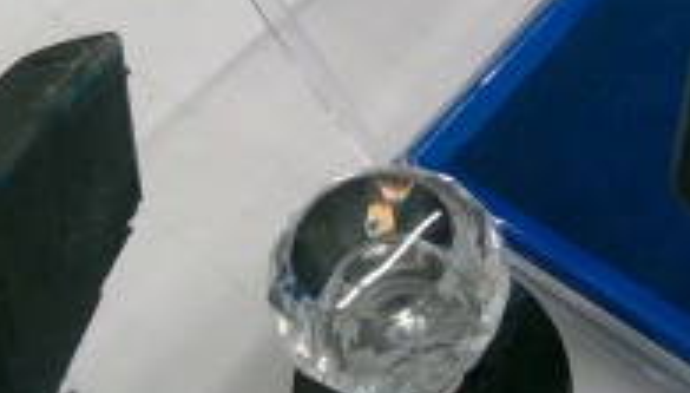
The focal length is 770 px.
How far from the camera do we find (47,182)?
8.3 centimetres

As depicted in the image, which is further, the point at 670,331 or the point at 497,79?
the point at 497,79

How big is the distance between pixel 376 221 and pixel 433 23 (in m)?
0.124

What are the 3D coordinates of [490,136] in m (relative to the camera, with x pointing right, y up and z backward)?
(0.034, 0.014, -0.180)

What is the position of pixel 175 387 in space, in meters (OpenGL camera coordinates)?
(-0.039, -0.044, -0.182)

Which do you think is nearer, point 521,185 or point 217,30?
point 521,185

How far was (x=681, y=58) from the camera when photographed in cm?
17.9

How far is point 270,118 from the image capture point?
21.8cm

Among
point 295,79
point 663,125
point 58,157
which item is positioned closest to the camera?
point 58,157

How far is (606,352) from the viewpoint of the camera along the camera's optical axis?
0.536ft

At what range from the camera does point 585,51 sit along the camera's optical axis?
0.186 metres

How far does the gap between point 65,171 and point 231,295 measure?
109 millimetres

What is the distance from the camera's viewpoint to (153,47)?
244 millimetres

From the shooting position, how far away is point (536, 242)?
0.163 metres

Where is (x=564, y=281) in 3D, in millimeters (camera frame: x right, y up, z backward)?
(45, -17, -159)

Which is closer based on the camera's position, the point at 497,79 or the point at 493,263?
the point at 493,263

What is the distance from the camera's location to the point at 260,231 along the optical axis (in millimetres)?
199

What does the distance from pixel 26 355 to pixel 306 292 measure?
3.8cm

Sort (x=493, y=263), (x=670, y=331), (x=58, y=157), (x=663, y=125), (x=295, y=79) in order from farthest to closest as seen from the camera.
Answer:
1. (x=295, y=79)
2. (x=663, y=125)
3. (x=670, y=331)
4. (x=493, y=263)
5. (x=58, y=157)

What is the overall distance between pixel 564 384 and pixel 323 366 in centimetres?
5.4

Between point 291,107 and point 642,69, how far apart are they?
0.094 meters

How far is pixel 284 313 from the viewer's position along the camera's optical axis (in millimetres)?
108
